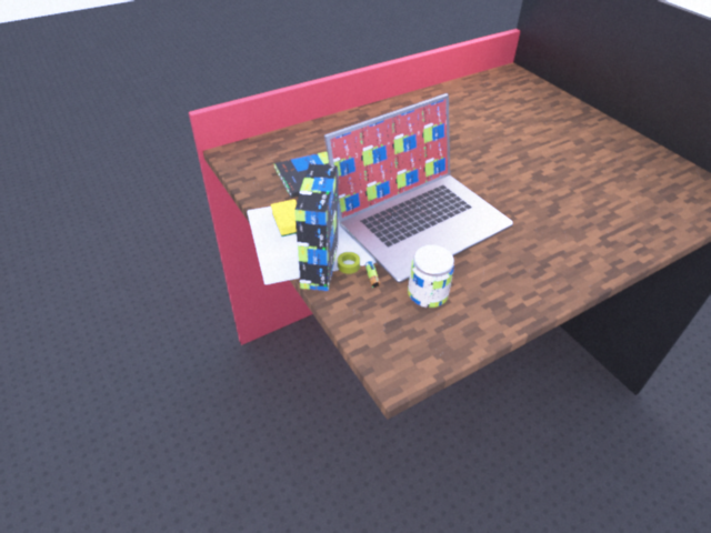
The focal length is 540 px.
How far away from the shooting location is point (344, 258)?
1.202m

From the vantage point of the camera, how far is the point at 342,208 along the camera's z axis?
1271 millimetres

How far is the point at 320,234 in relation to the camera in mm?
1032

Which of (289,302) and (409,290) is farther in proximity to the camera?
(289,302)

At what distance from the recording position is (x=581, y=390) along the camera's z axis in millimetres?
2022

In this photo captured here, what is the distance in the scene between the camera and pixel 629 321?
1.909 m

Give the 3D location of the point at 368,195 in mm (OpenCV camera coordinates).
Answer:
(31, -170, 1299)

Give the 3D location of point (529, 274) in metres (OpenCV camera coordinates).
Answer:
(0.384, 0.018, 1.189)

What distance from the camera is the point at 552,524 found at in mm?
1678

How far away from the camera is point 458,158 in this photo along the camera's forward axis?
1507mm

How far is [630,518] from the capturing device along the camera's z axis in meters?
1.696

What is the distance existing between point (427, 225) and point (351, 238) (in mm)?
182

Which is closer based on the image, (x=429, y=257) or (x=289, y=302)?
(x=429, y=257)

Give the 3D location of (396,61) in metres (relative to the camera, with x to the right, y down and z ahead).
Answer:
(0.126, -0.639, 1.679)

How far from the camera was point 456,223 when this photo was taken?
1288 mm

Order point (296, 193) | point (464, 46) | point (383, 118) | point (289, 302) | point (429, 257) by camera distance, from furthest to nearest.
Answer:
point (289, 302)
point (464, 46)
point (296, 193)
point (383, 118)
point (429, 257)

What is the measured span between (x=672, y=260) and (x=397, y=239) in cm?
64.5

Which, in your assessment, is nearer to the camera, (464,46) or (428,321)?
(428,321)

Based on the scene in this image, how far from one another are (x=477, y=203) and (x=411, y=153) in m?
0.206

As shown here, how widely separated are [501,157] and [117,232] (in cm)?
190.6

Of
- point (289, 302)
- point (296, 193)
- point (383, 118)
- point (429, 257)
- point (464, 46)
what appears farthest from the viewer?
point (289, 302)

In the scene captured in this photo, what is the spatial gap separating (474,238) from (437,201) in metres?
0.153

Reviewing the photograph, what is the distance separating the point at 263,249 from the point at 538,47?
1.239 m
